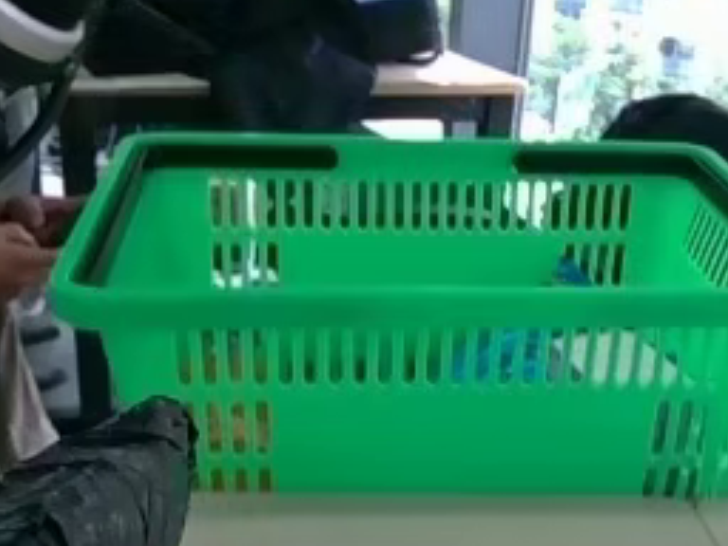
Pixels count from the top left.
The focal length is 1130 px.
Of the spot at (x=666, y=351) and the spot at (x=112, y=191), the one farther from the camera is the spot at (x=112, y=191).
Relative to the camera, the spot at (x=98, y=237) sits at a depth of 24 inches.
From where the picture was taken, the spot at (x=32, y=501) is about 3 inches away.
